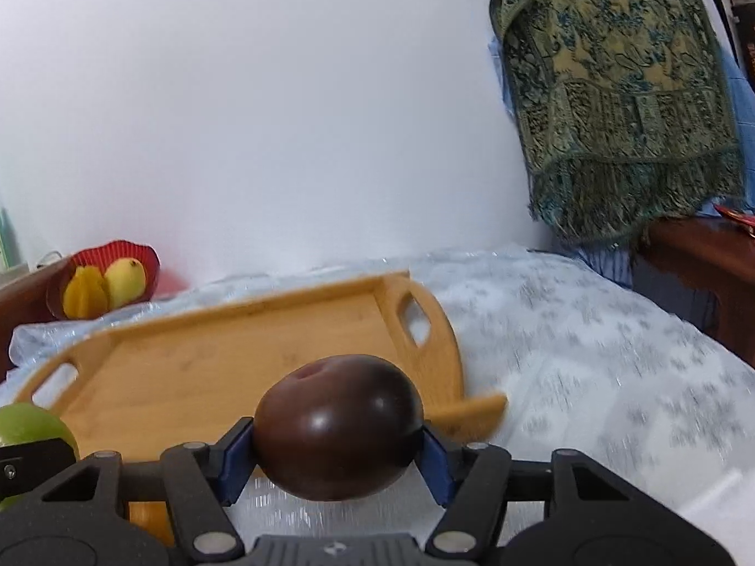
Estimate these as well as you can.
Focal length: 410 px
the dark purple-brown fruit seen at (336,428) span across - 5.2 cm
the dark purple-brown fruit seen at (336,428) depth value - 11.0 cm
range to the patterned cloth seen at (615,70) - 51.6 cm
